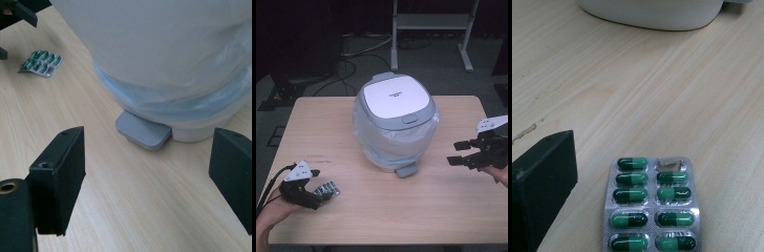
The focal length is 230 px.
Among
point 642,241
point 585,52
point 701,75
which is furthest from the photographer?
point 585,52

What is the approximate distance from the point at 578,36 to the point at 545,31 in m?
0.039

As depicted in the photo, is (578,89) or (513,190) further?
(578,89)

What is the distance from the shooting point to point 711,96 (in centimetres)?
20.0

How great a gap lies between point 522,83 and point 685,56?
0.159 m

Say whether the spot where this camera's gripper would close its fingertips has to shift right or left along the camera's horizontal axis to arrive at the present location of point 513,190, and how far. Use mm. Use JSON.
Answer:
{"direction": "left", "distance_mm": 50}

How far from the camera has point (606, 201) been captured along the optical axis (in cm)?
14.9

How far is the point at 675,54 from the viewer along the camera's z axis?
23.1 centimetres

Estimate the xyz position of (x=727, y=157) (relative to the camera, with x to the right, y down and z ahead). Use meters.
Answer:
(0.068, 0.024, 0.169)

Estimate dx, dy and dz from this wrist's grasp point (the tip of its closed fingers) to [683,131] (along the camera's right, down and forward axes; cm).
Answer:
(2.0, -0.3, 7.1)

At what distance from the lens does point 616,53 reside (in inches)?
9.20

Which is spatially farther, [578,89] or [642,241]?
[578,89]

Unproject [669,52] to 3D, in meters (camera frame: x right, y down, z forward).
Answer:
(0.033, -0.077, 0.234)

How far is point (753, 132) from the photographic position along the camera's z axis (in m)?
0.178

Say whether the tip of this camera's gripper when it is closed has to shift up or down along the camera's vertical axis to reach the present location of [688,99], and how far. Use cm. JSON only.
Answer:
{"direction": "up", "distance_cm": 3.1}

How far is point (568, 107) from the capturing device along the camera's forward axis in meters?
0.200

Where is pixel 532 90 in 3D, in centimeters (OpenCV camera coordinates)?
(-9.5, -3.2, 21.2)

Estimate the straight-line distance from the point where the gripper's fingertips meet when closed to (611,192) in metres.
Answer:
0.065

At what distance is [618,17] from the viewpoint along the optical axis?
250 mm

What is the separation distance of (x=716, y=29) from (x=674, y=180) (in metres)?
0.187

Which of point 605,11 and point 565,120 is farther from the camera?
point 605,11

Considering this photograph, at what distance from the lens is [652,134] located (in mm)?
184

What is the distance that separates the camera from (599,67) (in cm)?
22.4

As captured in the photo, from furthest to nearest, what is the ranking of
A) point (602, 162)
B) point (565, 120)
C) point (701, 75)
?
point (701, 75) → point (565, 120) → point (602, 162)

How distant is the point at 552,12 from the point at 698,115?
0.215 meters

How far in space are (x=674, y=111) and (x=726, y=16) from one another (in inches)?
6.10

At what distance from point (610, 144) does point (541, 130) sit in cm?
5.8
